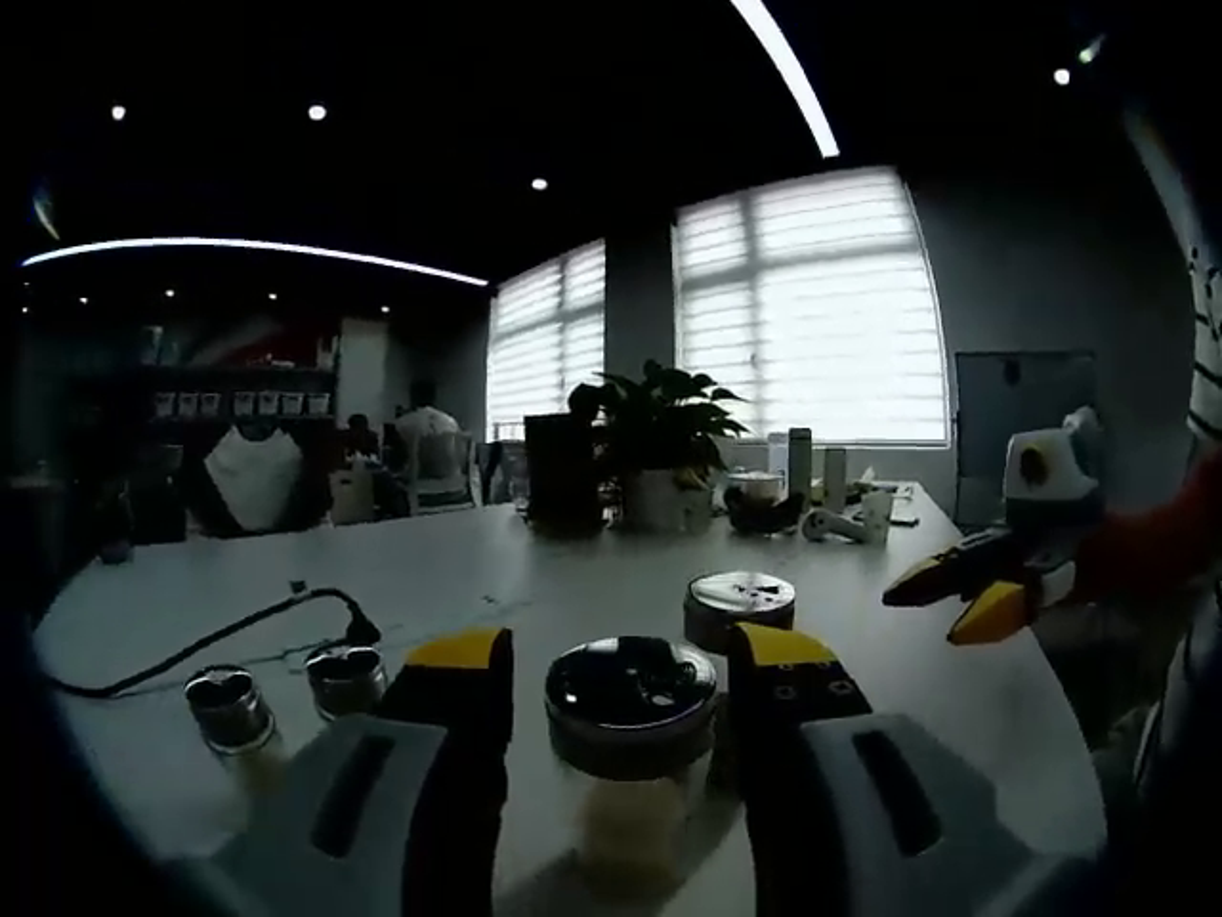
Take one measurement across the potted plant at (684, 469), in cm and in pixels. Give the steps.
Real span ≈ 32.8 cm
Endpoints: (644, 381), (706, 518)
Span in pixels = sqrt((706 - 644)^2 + (518 - 381)^2) = 150 px
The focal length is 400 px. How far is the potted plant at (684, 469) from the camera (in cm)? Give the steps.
Distance = focal length * real span / span in pixels = 400 * 32.8 / 150 = 87.5 cm
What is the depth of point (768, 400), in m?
2.35
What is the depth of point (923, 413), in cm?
175.3
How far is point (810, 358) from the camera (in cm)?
216.1
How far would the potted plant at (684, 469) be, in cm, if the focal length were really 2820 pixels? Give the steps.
Distance = focal length * real span / span in pixels = 2820 * 32.8 / 150 = 616.6 cm
